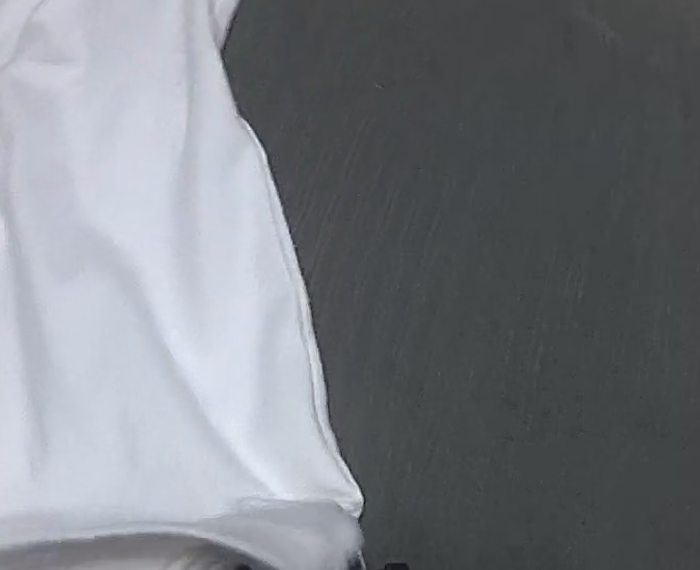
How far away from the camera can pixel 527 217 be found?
215 mm

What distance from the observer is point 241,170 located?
233 millimetres

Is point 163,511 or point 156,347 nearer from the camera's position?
point 163,511

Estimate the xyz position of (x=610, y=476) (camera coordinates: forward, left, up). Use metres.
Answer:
(0.177, -0.064, -0.045)

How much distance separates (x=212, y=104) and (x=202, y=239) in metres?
0.052

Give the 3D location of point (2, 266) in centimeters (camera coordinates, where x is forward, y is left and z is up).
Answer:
(23.2, 11.1, 0.9)

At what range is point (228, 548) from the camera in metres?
0.141

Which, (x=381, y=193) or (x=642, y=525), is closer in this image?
(x=642, y=525)

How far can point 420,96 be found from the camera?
0.793 ft

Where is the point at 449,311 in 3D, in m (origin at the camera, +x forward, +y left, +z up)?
(0.204, -0.026, -0.007)

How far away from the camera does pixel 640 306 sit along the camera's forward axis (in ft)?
0.645

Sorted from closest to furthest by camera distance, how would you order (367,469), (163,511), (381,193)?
(163,511) < (367,469) < (381,193)

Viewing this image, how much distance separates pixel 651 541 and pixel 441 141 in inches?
5.09

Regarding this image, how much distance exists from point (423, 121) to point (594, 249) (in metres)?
0.067

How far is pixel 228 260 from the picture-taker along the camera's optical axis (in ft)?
0.711

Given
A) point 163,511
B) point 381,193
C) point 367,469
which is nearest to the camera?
point 163,511

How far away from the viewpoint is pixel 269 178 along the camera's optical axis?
23.4 cm

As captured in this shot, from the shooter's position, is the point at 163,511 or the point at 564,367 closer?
the point at 163,511

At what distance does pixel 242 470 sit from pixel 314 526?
2.5 centimetres

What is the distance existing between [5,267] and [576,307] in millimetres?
173

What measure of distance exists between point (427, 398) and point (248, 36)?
0.490ft

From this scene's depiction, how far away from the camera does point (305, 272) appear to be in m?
0.217

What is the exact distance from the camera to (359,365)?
20.1 cm
